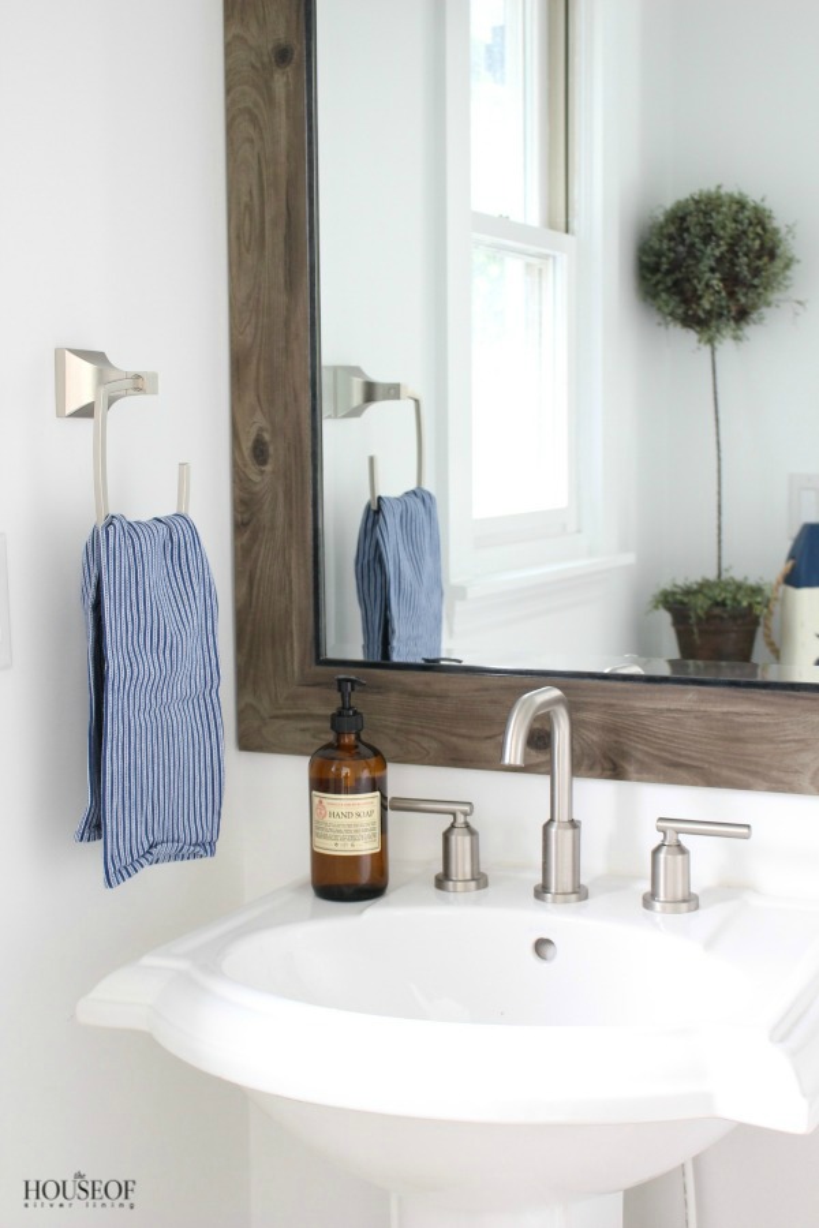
depth of the amber glass soap dispenser
Use metres. No need to be exact.
1.9m
From this vantage point, how far off is the blue striped towel seen at <152, 695> (metres)? No need to be exact.
1.8m
How far back from the lens is the brushed nickel faucet (metres)? No need to be exact.
1.8m
From this vantage point, how far off is point <513, 515> (metres)? No need to be exact.
2.0m
Tell me the distance between the brushed nickel faucet seen at <558, 790> and the amber glass soap dispenser seen at <348, 808>. Use metres. No need to be exact.
0.2m
Does point <354, 471> fall at a range of less than 5m from the camera? Answer yes or no.
yes
